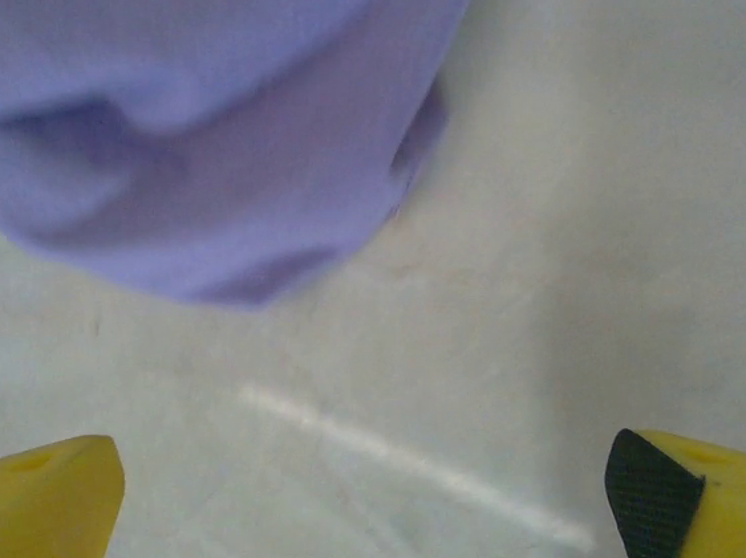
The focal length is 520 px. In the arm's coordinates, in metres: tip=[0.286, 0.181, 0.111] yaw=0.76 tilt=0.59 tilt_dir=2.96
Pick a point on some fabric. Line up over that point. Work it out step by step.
Fabric: at (195, 122)
Going straight down, the gripper lands at: (465, 365)
Error right in the picture ≈ -0.086 m
Error up in the picture ≈ 0.086 m
Picture right, in the arm's axes = (cos(yaw), sin(yaw)) = (cos(0.76), sin(0.76)) = (0.725, 0.689)
Picture up, in the arm's axes = (-sin(yaw), cos(yaw)) = (-0.689, 0.725)
Move = error right × picture right + error up × picture up = -0.086 × (0.725, 0.689) + 0.086 × (-0.689, 0.725) = (-0.122, 0.003) m
New position = tip + move = (0.286, 0.181) + (-0.122, 0.003) = (0.164, 0.184) m
Distance to move = √((-0.122)² + 0.003²) = 0.122 m
Already lined up (within 0.02 m)? 0.122 ≥ 0.02, so no
